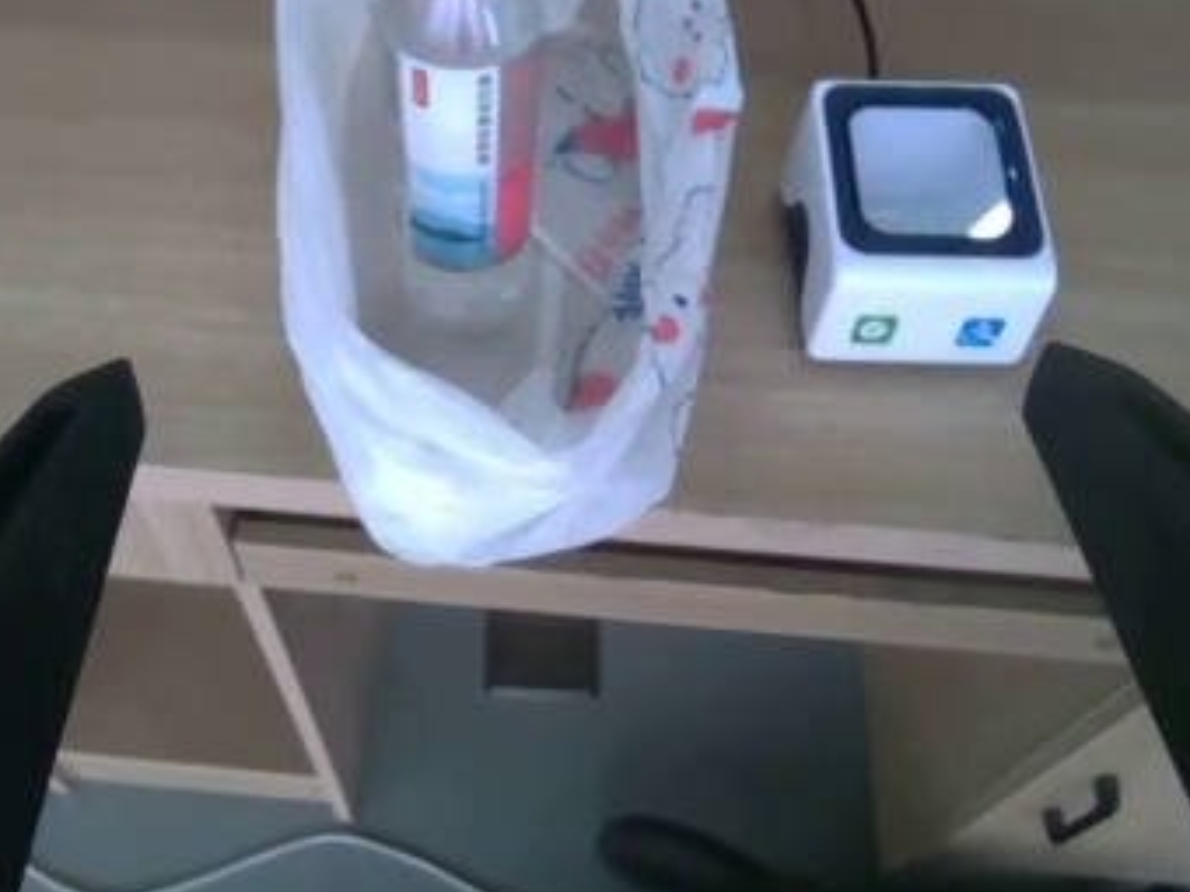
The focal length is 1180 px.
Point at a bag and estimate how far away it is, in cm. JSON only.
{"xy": [498, 477], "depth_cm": 39.7}
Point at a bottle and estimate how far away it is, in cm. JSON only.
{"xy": [460, 5], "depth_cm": 37.2}
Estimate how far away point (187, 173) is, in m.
0.564
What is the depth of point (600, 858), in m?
1.059
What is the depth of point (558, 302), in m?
0.516
